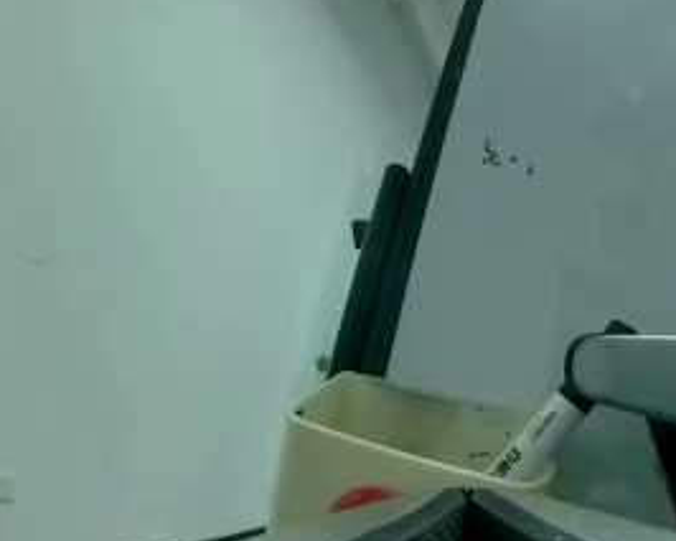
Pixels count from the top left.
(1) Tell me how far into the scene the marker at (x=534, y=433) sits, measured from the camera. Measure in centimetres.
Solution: ~12.4 centimeters
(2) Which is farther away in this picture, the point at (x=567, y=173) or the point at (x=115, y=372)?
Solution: The point at (x=115, y=372)
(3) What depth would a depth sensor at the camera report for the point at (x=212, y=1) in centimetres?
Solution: ~139.1 centimeters
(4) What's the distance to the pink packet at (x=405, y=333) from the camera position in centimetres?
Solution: Pink packet not visible
